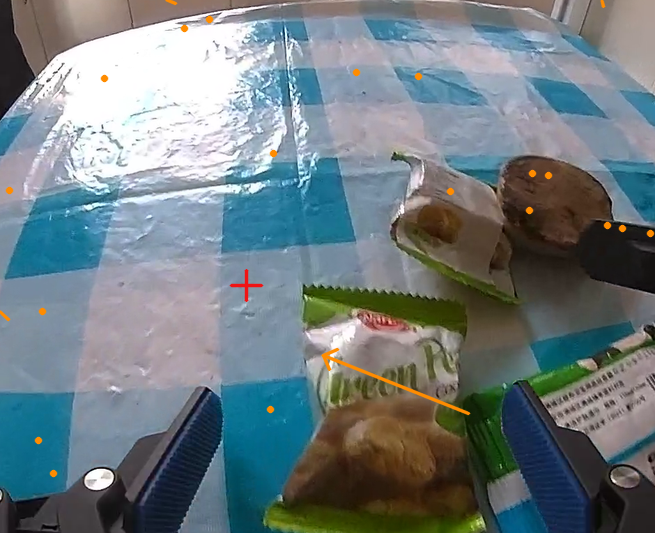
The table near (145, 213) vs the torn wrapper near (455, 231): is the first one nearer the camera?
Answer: no
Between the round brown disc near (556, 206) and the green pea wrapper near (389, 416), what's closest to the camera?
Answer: It looks like the green pea wrapper is nearer.
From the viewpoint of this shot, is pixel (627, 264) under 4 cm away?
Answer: no
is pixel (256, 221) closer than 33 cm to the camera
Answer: yes
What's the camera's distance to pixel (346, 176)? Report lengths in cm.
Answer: 20.2 cm or so.
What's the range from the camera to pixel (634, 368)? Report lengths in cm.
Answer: Approximately 12.2 cm.
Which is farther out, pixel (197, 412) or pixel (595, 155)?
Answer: pixel (595, 155)
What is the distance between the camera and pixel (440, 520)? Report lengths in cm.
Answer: Roughly 9.5 cm.
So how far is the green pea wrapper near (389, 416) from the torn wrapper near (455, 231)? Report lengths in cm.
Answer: About 8.0 cm.
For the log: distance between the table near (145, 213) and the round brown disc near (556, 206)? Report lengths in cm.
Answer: I'd say 18.1 cm.
